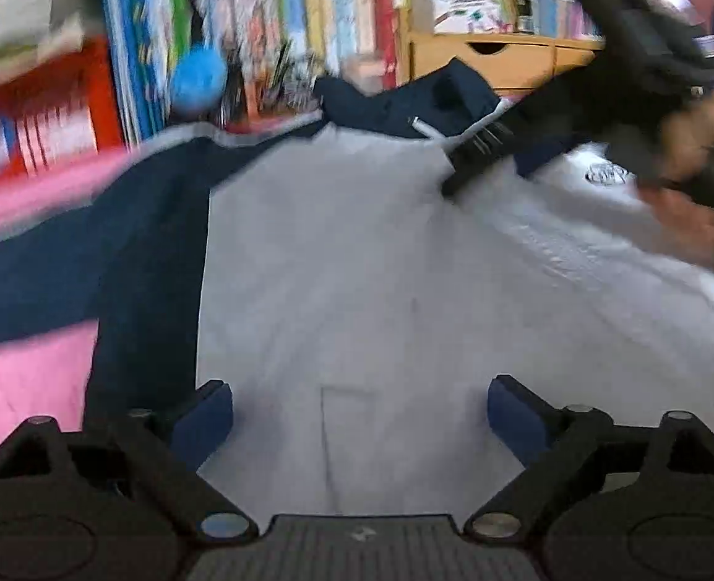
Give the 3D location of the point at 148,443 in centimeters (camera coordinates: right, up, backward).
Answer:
(-4.2, -3.1, -8.2)

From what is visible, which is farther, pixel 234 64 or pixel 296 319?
pixel 234 64

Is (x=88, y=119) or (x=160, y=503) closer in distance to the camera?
(x=160, y=503)

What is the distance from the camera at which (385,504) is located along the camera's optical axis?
0.118m

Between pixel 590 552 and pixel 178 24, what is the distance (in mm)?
567

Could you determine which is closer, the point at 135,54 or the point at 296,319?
the point at 296,319

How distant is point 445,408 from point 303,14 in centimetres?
54.4

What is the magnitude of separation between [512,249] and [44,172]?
0.476 m

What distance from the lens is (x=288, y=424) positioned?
141mm

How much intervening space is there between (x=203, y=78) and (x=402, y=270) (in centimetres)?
37.6

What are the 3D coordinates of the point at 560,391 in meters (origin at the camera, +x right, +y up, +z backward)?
(0.069, -0.035, -0.144)

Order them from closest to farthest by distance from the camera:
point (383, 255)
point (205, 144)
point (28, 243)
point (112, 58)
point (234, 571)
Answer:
point (234, 571)
point (383, 255)
point (28, 243)
point (205, 144)
point (112, 58)

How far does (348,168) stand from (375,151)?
43 millimetres

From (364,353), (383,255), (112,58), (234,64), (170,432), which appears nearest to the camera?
(170,432)

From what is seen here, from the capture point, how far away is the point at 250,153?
0.338 meters

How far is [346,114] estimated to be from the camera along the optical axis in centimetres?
38.5

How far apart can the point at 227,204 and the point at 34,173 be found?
334 mm

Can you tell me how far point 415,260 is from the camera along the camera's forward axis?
20.7 cm

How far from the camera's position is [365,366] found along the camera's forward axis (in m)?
0.160

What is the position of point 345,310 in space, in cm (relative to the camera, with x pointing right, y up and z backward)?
(-0.5, -0.8, -18.2)

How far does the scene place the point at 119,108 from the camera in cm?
44.5

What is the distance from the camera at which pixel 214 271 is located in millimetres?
203

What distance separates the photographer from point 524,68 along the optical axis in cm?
57.8
